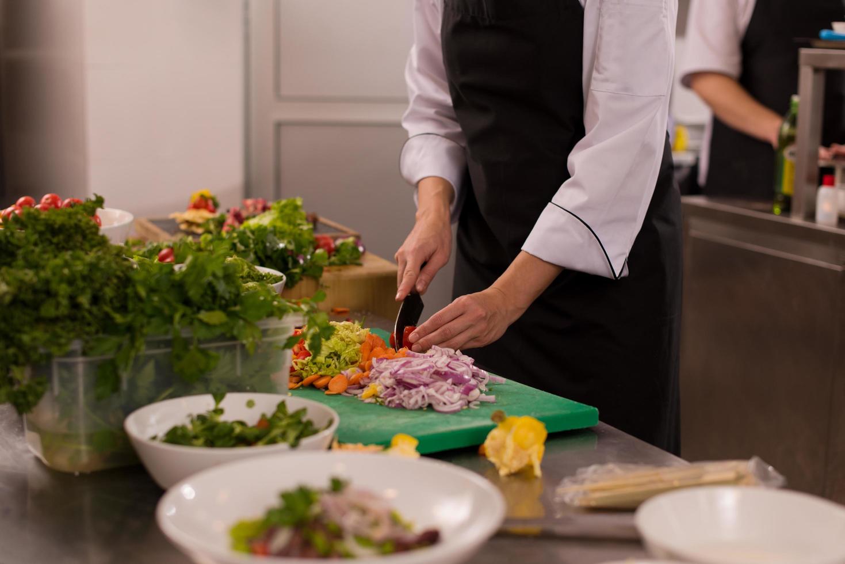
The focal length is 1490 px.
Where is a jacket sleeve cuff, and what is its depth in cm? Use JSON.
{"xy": [571, 244], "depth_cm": 187.4}
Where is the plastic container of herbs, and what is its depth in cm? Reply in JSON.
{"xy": [142, 384], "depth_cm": 145.5}
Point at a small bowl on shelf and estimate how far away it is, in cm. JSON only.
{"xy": [206, 457], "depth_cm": 133.7}
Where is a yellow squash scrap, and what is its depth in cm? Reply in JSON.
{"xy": [394, 448], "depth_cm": 141.2}
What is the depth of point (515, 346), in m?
2.11
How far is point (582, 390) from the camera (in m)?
2.06
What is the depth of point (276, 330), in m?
1.50
